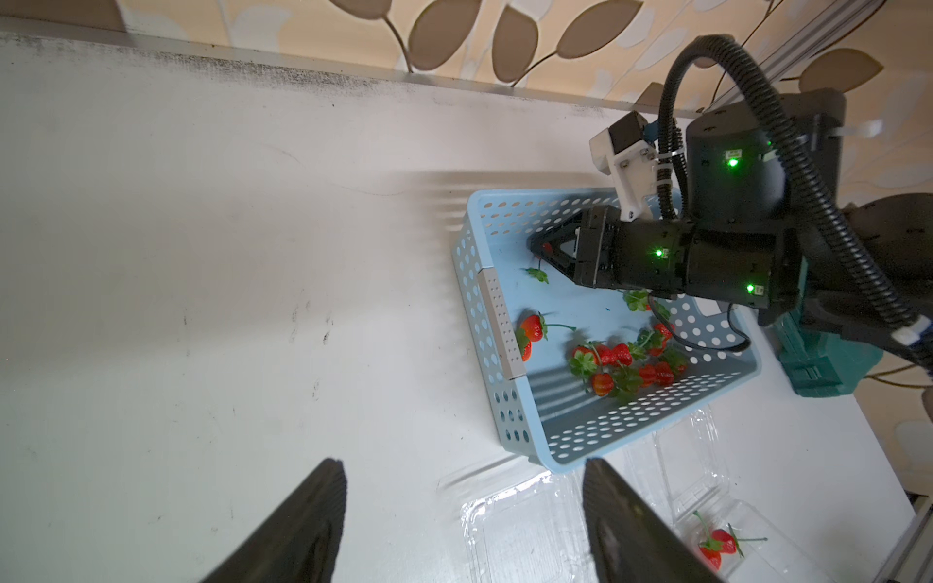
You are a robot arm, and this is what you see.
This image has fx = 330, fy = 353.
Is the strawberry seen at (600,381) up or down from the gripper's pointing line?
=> down
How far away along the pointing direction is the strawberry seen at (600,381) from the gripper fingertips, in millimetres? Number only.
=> 202
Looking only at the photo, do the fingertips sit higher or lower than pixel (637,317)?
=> lower
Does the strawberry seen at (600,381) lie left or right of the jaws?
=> right
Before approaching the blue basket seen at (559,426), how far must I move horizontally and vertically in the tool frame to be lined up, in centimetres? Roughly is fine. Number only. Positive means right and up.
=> [+9, -16]
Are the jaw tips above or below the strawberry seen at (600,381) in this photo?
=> below
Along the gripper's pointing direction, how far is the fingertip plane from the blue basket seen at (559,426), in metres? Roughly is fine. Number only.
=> 0.16
